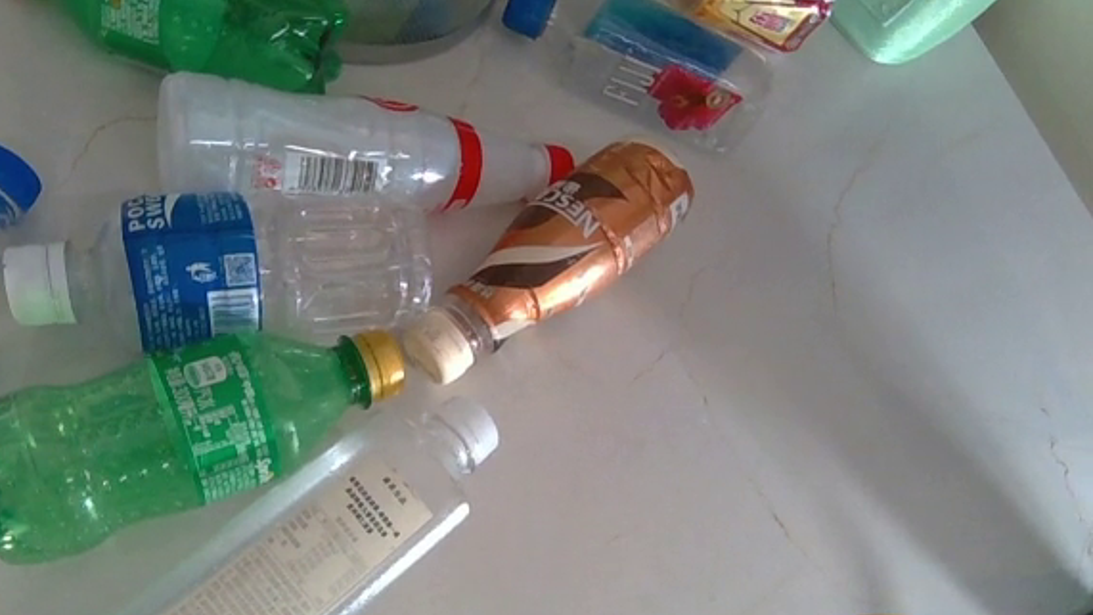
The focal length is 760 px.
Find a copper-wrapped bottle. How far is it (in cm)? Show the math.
Pixel: (567, 257)
Opposite edges: (413, 364), (674, 161)
Size in the image = √((674 - 413)² + (364 - 161)²) = 331 px
Physical size ≈ 16.5 cm
Depth = focal length · physical size / size in the image = 760 · 16.5 / 331 = 37.9 cm
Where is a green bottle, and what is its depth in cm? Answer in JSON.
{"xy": [136, 435], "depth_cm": 25.5}
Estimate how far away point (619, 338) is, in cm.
40.5
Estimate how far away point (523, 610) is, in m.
0.337
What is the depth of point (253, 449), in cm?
27.1
